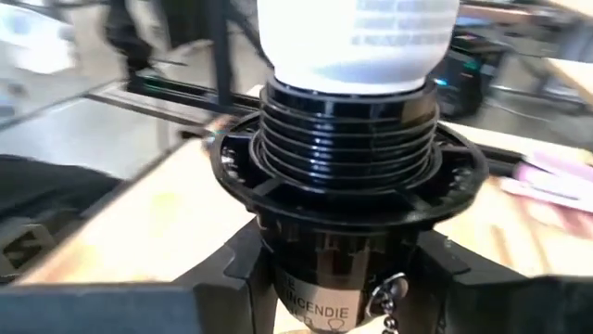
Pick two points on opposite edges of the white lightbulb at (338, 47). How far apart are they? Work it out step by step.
True size ~ 3.8 cm
Edges: (262, 47), (447, 47)
Size in the image = 447 - 262 = 185 px
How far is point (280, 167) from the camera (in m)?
0.068
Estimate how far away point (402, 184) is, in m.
0.065
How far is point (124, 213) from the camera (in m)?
0.414
